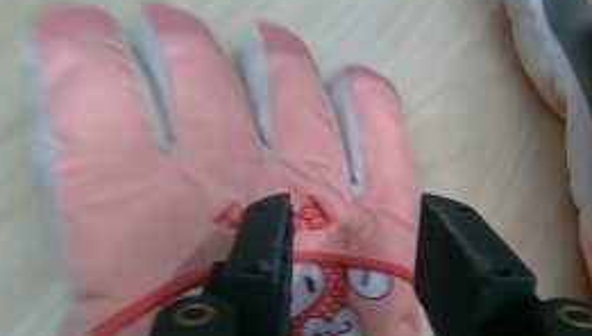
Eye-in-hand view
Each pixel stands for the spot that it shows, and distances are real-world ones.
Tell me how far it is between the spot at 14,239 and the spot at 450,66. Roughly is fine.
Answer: 17 centimetres
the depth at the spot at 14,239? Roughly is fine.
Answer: 17 centimetres
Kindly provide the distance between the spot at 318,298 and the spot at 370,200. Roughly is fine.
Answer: 3 centimetres
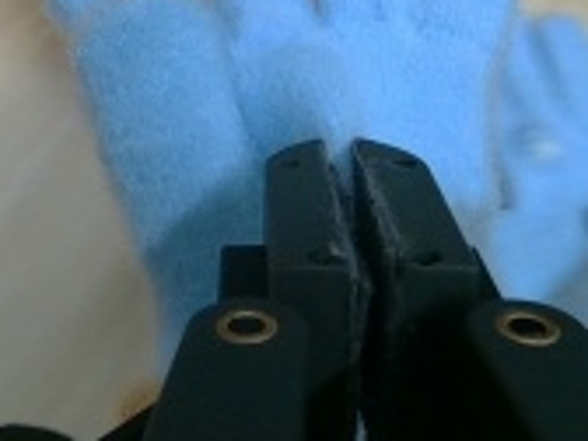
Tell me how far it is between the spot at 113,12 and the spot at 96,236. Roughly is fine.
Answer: 7 centimetres
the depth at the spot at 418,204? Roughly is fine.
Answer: 9 centimetres
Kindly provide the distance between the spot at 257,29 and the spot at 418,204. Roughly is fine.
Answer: 6 centimetres
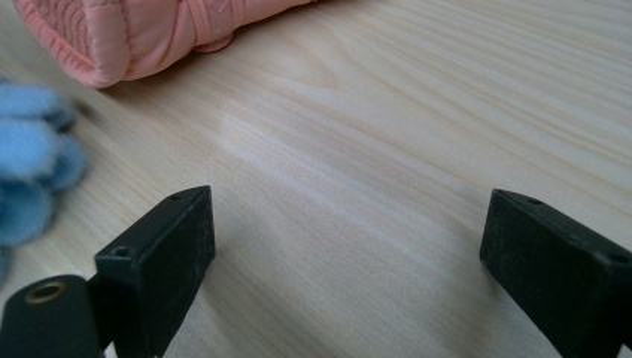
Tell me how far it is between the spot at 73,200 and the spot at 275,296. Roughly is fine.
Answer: 8 centimetres
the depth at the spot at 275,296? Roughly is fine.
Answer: 10 centimetres
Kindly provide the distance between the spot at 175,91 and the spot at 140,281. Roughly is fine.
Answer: 10 centimetres
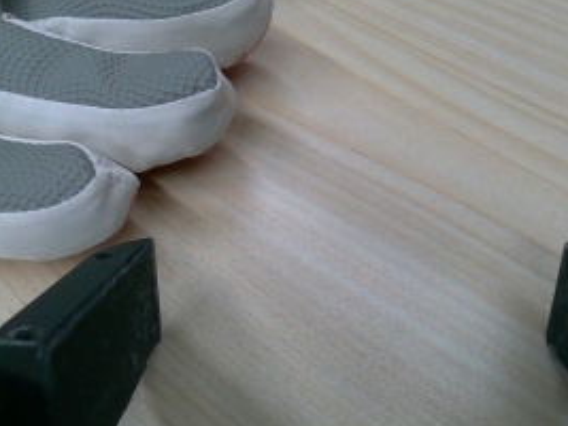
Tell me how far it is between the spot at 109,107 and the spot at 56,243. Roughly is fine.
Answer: 3 centimetres
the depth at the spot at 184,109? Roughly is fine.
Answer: 10 centimetres
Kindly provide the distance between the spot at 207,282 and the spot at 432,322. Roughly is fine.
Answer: 5 centimetres
